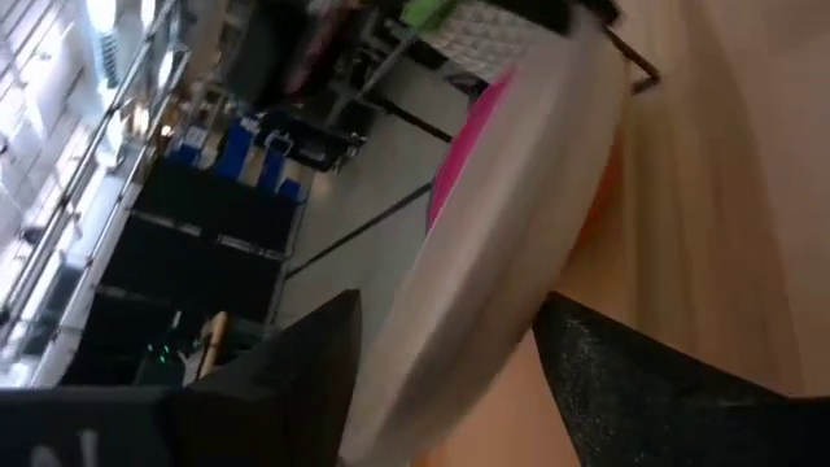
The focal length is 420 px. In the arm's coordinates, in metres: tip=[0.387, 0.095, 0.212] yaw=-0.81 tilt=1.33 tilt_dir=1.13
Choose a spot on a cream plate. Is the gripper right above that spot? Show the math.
Cream plate: at (499, 247)
Spot straight below the gripper: (823, 459)
Gap right in the picture ≈ 0.023 m (measured parallel to the ground, though from here the point appears left of the landing spot)
Gap up in the picture ≈ 0.002 m
Picture right, in the arm's axes = (cos(yaw), sin(yaw)) = (cos(-0.81), sin(-0.81)) = (0.689, -0.724)
Picture up, in the arm's axes = (-sin(yaw), cos(yaw)) = (0.724, 0.689)
Move = gap right · picture right + gap up · picture up = 0.023 · (0.689, -0.724) + 0.002 · (0.724, 0.689) = (0.017, -0.015) m
Goal = tip + move = (0.387, 0.095) + (0.017, -0.015) = (0.404, 0.080) m
Length of the move = √(0.017² + (-0.015)²) = 0.023 m
Lined up (within 0.02 m)? 0.023 ≥ 0.02, so no
